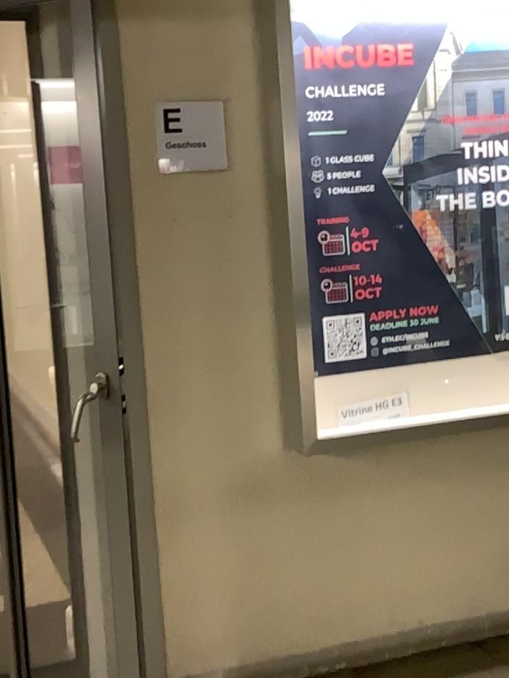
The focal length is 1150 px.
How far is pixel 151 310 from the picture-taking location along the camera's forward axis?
3.45 m

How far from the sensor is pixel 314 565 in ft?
12.2

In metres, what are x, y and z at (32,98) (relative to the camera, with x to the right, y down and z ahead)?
(-0.61, -0.66, 3.18)

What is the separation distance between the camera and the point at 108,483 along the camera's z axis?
3.02 metres

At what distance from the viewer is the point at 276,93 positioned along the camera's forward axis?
11.4ft

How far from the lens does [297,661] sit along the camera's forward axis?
3696 mm

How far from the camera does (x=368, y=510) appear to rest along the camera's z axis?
12.3 feet

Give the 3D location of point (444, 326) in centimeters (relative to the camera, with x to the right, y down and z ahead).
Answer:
(62, -4, 372)

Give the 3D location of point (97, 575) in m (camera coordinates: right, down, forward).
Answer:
(-0.41, 0.62, 3.08)

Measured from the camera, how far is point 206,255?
11.5 feet

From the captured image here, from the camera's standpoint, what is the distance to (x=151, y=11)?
3363 millimetres

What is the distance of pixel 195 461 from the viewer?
3.55 meters
